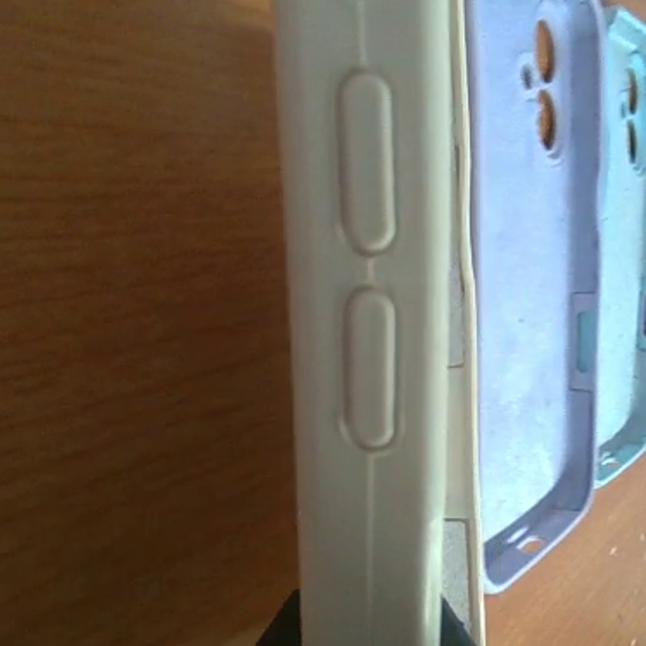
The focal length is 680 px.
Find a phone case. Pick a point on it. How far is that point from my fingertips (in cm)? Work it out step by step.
Where the fingertips would meet: at (363, 629), depth ≈ 9.5 cm
Phone case: at (641, 68), depth ≈ 24.3 cm
Ahead = object depth − fingertip depth = 24.3 − 9.5 = 14.8 cm
Right of the fingertips ≈ 10.3 cm
Down from the fingertips ≈ -14.9 cm
Total distance = √(ahead² + right² + down²) = √(14.8² + 10.3² + (-14.9)²) = 23.4 cm
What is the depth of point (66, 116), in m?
0.081
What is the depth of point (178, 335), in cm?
9.8
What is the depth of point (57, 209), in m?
0.081
